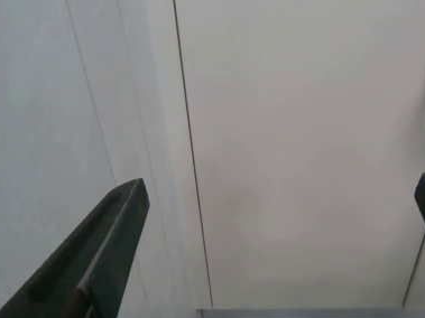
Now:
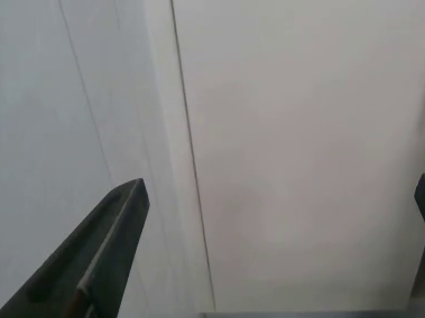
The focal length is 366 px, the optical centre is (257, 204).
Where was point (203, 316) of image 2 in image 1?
[200, 312]
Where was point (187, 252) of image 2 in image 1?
[186, 249]
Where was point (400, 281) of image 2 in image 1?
[398, 280]
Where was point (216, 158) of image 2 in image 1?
[216, 155]
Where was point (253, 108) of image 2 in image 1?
[253, 105]
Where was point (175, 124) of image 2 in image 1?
[175, 121]
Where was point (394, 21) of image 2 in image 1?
[393, 20]
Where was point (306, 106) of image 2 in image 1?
[306, 104]
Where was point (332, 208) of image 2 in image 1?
[330, 206]
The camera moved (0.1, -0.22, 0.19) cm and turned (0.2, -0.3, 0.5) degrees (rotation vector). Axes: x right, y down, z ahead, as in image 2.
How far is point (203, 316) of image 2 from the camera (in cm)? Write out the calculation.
Match in image 1: (200, 312)
Lens distortion: small
Corrected for the turn = (200, 312) rotated by (-0.2, 0.3, -0.5) degrees = (203, 314)
Disparity in y = 314 − 316 = -2 px, too small to triangulate
Depth ≈ 82.2 cm
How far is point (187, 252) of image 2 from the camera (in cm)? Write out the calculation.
Match in image 1: (186, 249)
Lens distortion: small
Corrected for the turn = (186, 249) rotated by (-0.2, 0.3, -0.5) degrees = (188, 251)
Disparity in x = 188 − 187 = 1 px, too small to triangulate
Depth ≈ 66.1 cm
